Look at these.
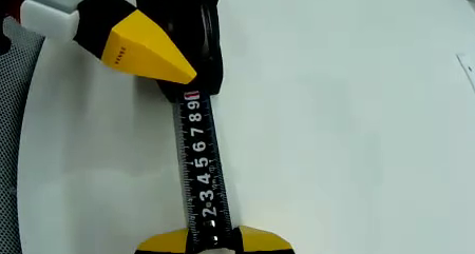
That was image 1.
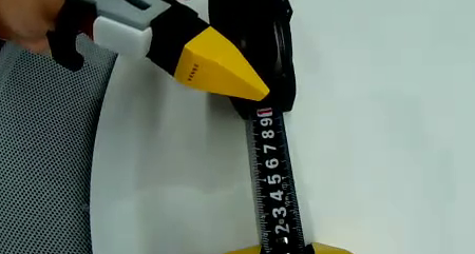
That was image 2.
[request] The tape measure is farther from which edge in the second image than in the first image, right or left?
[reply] left
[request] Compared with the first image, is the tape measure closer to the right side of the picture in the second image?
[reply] yes
